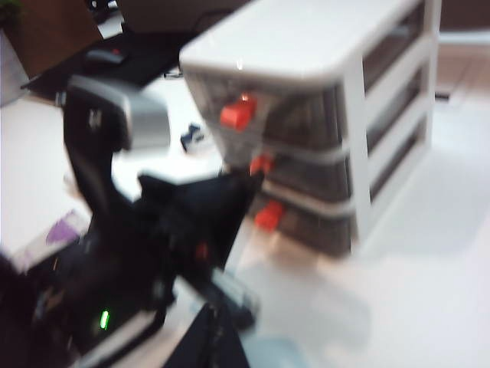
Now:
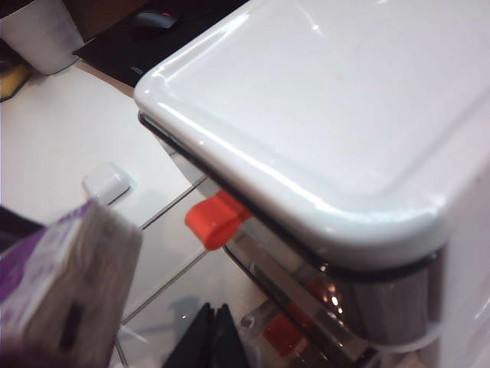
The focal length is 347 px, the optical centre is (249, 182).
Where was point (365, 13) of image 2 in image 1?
[280, 20]
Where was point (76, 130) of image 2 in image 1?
[38, 146]
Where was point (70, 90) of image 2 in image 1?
[22, 117]
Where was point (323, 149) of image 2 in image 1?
[270, 62]
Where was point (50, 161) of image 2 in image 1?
[17, 171]
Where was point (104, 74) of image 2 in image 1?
[56, 102]
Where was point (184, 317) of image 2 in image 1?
hidden
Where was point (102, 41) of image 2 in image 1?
[50, 75]
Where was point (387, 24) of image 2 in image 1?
[290, 23]
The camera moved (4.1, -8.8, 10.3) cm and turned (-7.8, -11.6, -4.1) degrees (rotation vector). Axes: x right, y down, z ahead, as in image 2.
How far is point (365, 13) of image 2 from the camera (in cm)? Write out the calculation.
Match in image 1: (280, 20)
Lens distortion: small
With the camera's turn undone = (280, 20) rotated by (7.8, 11.6, 4.1) degrees = (374, -45)
Parallax in y = -45 - 13 = -58 px
Pixels from centre = -45 - 182 = -227 px
Depth = (focal length × move down - pixels from centre × move ahead) / parallax = (347 × (-8.8) - (-227) × 10.3) / (-58) = (-3053.6 - (-2338.1)) / (-58) = -715.5 / (-58) = 12.3 cm
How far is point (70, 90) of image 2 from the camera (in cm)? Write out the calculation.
Match in image 1: (22, 117)
Lens distortion: small
With the camera's turn undone = (22, 117) rotated by (7.8, 11.6, 4.1) degrees = (112, 63)
Parallax in x = 112 - 70 = 42 px
Pixels from centre = 112 - 249 = -137 px
Depth = (focal length × move right - pixels from centre × move ahead) / parallax = (347 × 4.1 - (-137) × 10.3) / 42 = (1422.7 - (-1411.1)) / 42 = 2833.8 / 42 = 67.5 cm
